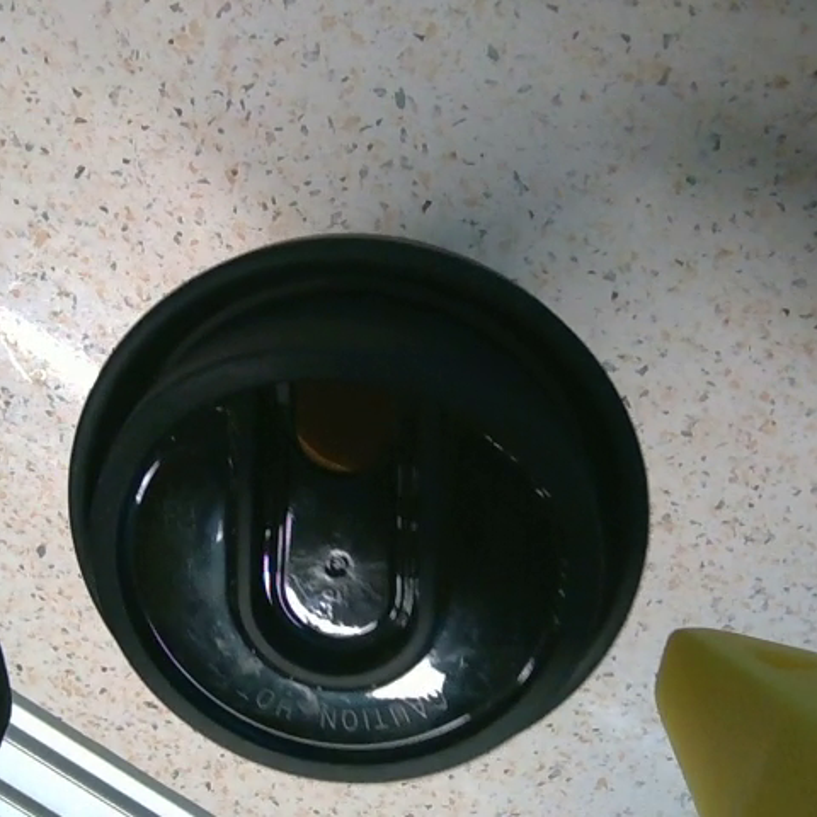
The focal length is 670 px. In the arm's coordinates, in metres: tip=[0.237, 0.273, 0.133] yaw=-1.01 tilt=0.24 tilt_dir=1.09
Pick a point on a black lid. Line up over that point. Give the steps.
Black lid: pixel (356, 579)
Going straight down, the gripper lands at: (326, 660)
Offset right in the picture ~ 0.004 m
Offset up in the picture ~ 0.013 m
Picture right, in the arm's axes = (cos(yaw), sin(yaw)) = (cos(-1.01), sin(-1.01)) = (0.532, -0.847)
Picture up, in the arm's axes = (-sin(yaw), cos(yaw)) = (0.847, 0.532)
Move = offset right * picture right + offset up * picture up = 0.004 * (0.532, -0.847) + 0.013 * (0.847, 0.532) = (0.013, 0.004) m
Goal = tip + move = (0.237, 0.273) + (0.013, 0.004) = (0.250, 0.277) m
Length of the move = sqrt(0.013**2 + 0.004**2) = 0.014 m
Lined up before the move (within 0.02 m)? 0.014 < 0.02, so yes
